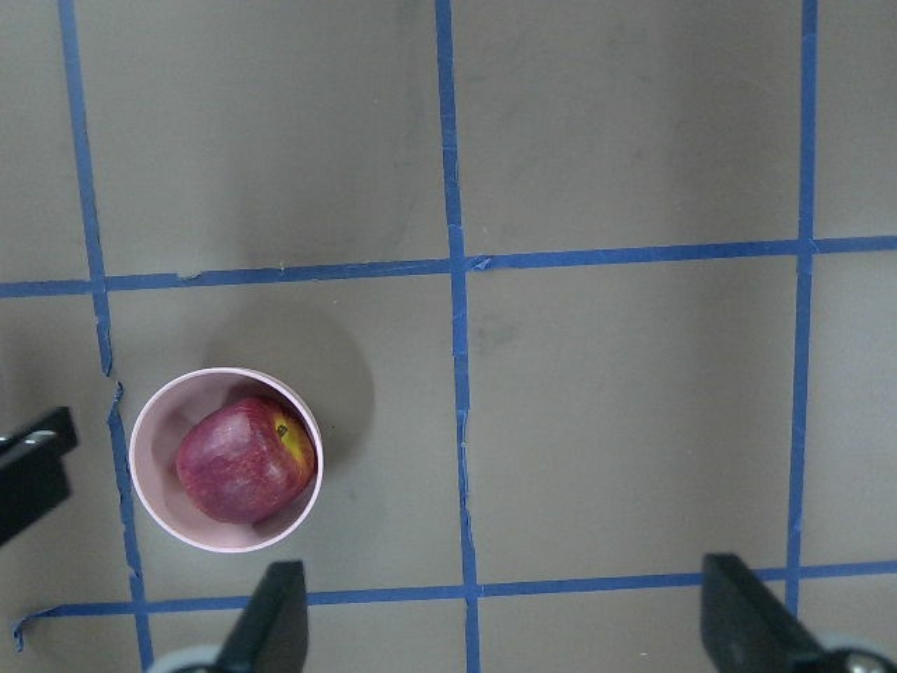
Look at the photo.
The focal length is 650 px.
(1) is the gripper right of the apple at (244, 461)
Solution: Yes
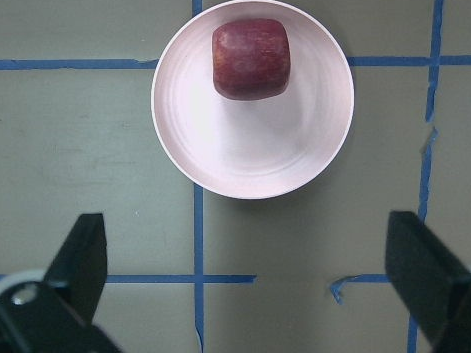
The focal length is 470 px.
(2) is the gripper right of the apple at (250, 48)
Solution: No
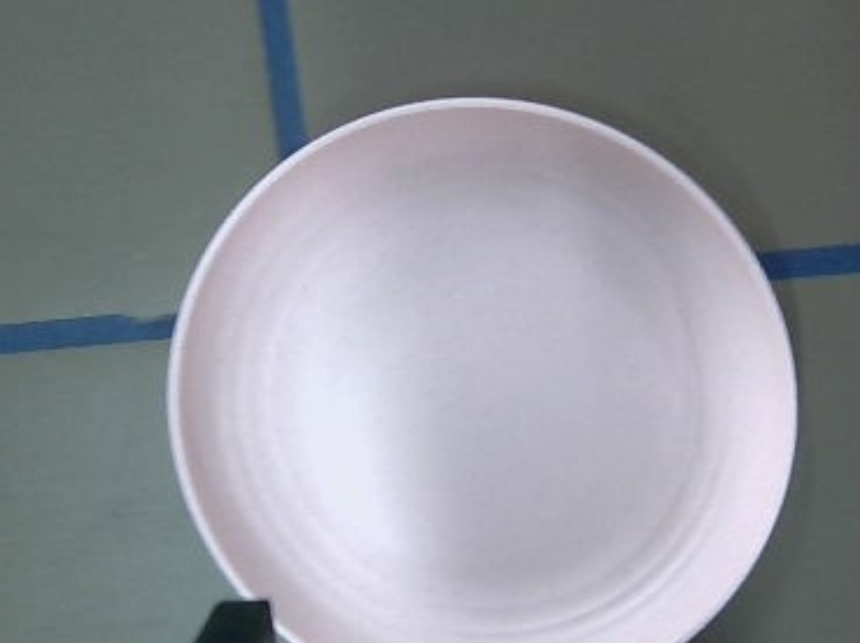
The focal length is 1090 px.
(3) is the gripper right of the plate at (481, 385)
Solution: Yes
